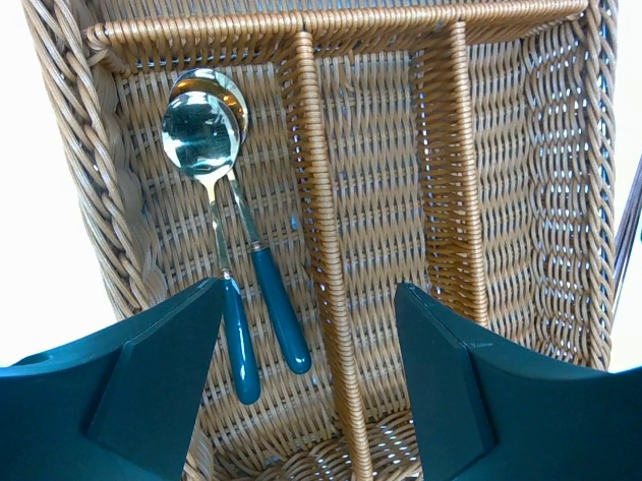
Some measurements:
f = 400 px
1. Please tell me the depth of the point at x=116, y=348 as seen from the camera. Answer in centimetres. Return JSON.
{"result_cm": 8.1}
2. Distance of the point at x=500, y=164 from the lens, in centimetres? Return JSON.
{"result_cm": 28.4}
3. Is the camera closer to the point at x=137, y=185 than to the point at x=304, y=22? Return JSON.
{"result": false}
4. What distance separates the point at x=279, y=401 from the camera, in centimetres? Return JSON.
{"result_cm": 26.0}
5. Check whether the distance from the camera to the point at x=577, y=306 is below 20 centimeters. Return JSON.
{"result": false}
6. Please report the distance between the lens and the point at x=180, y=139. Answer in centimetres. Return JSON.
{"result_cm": 19.1}
